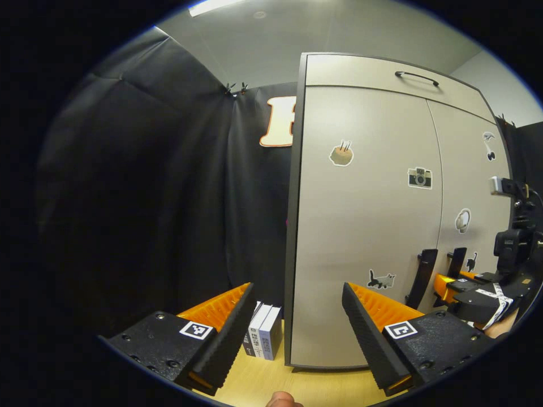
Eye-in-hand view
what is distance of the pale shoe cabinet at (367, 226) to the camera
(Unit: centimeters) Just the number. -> 25.3
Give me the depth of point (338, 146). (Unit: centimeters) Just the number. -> 27.0
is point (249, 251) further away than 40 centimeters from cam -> yes
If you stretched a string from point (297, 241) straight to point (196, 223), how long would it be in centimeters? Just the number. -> 51.4
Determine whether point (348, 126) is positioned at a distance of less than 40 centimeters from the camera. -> yes
